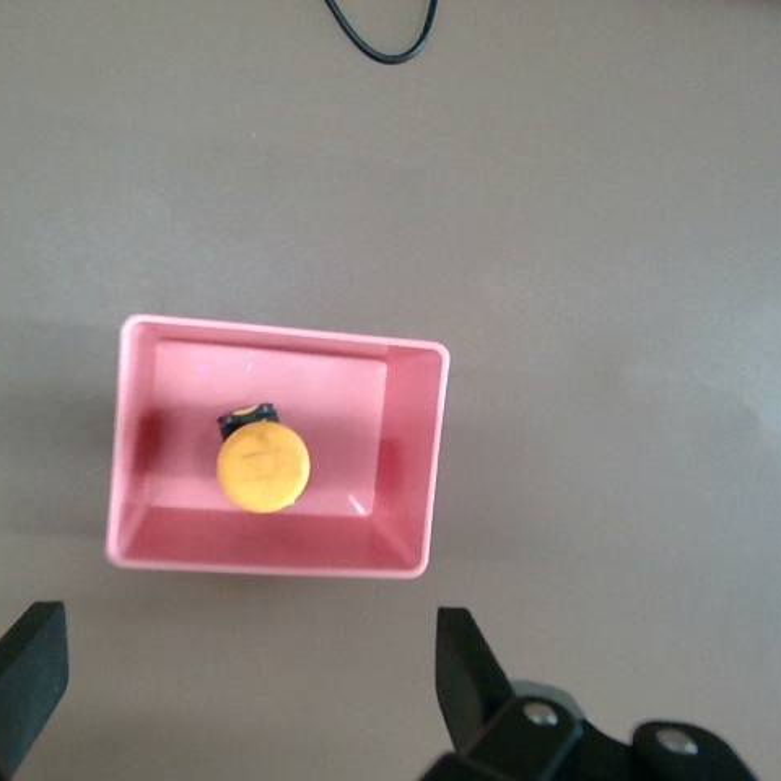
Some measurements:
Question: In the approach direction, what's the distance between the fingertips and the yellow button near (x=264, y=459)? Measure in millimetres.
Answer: 103 millimetres

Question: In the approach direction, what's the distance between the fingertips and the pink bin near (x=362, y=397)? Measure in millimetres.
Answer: 191 millimetres

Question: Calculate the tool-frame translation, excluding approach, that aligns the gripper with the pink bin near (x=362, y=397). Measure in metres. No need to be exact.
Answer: right 0.05 metres, up 0.04 metres

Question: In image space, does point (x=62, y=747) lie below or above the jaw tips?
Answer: below

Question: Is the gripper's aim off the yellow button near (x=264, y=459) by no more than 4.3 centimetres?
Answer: yes

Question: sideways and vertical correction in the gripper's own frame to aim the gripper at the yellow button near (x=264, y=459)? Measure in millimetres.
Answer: left 3 millimetres, up 20 millimetres

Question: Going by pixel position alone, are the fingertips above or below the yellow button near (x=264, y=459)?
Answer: below

